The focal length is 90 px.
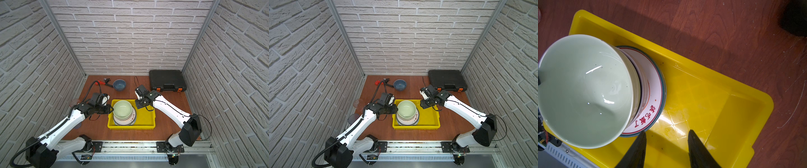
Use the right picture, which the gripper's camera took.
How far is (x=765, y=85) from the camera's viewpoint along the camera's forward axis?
222 mm

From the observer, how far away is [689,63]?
0.150 m

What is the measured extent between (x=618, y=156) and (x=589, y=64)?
7.35 inches

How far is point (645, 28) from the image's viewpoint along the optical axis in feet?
0.847

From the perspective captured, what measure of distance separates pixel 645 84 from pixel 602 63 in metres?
0.087

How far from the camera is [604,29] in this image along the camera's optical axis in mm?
182

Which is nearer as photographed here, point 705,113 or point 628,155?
point 628,155

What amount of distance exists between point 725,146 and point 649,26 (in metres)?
0.308

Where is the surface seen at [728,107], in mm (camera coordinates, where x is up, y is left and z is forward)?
(-54, -142, 214)

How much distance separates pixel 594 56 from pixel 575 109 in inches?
3.74

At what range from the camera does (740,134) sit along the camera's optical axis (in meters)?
0.155

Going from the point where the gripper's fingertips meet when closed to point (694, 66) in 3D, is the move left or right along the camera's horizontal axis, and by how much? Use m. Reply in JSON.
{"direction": "right", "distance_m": 0.044}

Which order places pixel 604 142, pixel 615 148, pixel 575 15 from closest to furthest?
pixel 604 142
pixel 575 15
pixel 615 148

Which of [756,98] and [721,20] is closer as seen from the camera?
[756,98]

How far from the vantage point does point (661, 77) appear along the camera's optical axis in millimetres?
207

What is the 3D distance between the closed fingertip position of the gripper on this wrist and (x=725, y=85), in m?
0.116

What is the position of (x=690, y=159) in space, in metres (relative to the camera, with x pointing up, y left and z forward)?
(-0.067, -0.022, 0.088)

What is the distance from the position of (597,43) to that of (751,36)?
12.34 inches

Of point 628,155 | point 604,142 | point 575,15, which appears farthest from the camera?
point 575,15

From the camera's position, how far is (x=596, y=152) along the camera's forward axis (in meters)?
0.190

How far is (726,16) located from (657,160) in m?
0.371

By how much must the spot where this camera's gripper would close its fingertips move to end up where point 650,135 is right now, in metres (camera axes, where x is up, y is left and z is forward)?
(-0.089, 0.046, 0.168)

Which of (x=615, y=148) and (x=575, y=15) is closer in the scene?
(x=575, y=15)

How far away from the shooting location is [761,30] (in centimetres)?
21.8

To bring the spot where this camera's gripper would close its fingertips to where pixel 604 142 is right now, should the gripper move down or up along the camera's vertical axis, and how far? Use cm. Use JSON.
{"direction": "down", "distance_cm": 3.2}

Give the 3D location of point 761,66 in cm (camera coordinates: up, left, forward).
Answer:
(3.4, -22.2, 22.2)

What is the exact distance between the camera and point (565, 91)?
160mm
